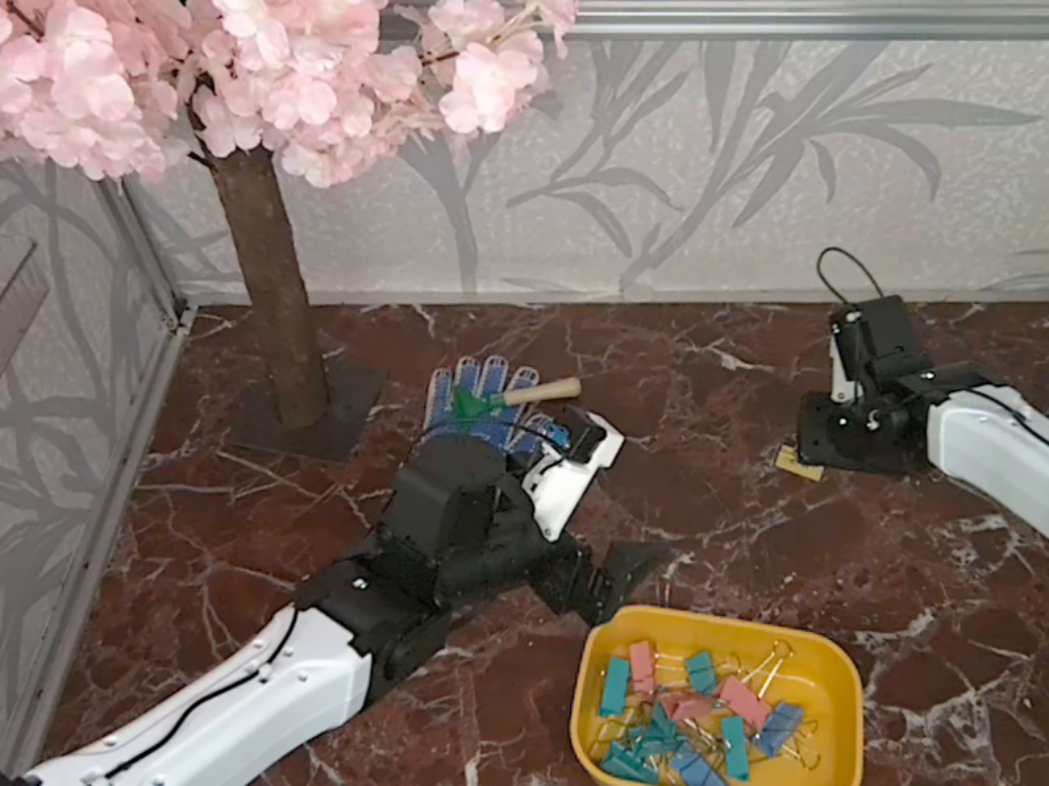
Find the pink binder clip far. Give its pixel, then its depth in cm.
(744, 701), 87.1 cm
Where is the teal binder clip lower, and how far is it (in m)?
(616, 685), 0.889 m
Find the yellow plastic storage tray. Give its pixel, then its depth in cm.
(820, 673), 90.2 cm
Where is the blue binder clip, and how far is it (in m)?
(786, 716), 0.878 m
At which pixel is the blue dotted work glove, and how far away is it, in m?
(471, 394), 1.137 m
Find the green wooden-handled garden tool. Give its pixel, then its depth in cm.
(469, 410), 111.9 cm
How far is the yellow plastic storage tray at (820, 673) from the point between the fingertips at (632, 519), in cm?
26.6
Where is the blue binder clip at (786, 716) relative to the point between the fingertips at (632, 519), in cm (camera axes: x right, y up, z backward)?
14.4, -19.1, -8.9
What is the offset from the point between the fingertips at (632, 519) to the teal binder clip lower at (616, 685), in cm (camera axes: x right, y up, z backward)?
-1.0, -16.6, -10.1
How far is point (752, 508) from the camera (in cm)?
104.3
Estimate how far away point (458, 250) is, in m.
1.220
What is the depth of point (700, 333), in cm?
120.8
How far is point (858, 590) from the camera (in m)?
0.980
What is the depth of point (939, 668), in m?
0.927
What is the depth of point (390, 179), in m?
1.138
